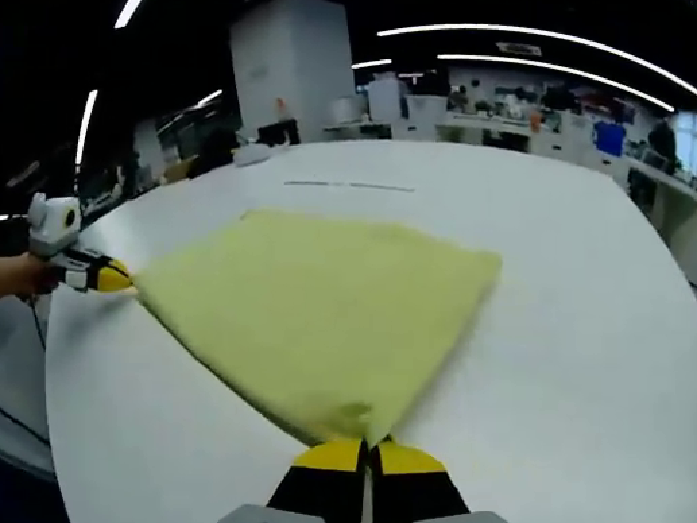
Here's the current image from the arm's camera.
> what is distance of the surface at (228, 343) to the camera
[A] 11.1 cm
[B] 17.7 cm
B
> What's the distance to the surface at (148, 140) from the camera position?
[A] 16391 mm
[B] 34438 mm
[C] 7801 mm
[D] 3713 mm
D
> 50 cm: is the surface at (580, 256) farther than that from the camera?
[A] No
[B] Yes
A
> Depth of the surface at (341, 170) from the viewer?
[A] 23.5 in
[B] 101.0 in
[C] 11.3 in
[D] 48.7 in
A
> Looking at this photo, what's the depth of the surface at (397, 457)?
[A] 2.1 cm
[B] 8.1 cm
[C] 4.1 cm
B
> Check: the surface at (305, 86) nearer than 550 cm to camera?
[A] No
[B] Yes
B
